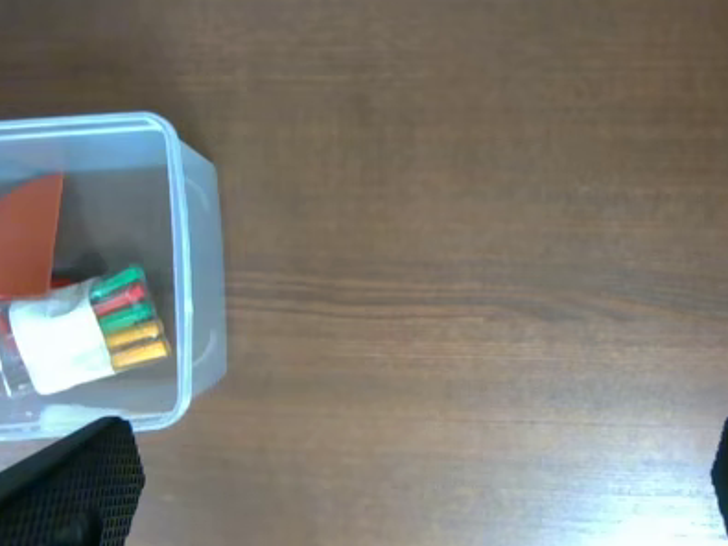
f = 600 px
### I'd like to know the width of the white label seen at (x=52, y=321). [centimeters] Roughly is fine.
5

